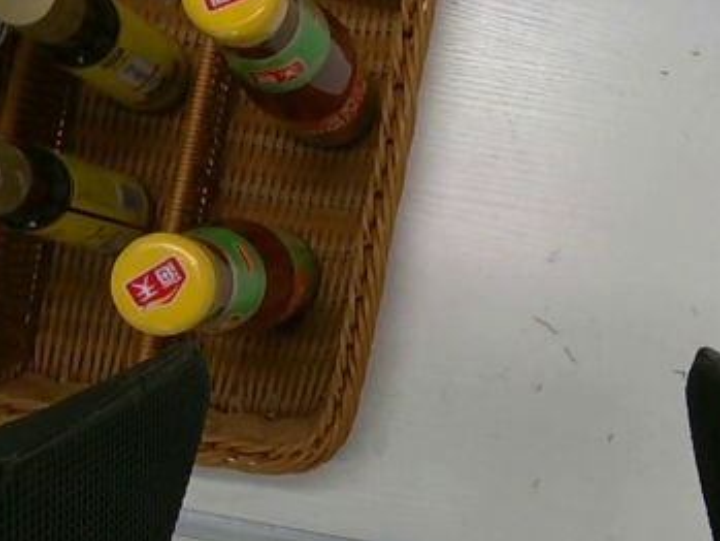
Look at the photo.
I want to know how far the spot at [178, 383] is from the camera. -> 5.6 inches
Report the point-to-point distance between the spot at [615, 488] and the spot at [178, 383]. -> 14.7 inches
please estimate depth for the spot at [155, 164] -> 18.4 inches
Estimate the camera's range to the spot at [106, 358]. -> 18.5 inches
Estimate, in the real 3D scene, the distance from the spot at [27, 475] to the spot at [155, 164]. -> 15.1 inches
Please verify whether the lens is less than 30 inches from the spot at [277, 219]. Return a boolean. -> True
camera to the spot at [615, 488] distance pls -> 17.8 inches
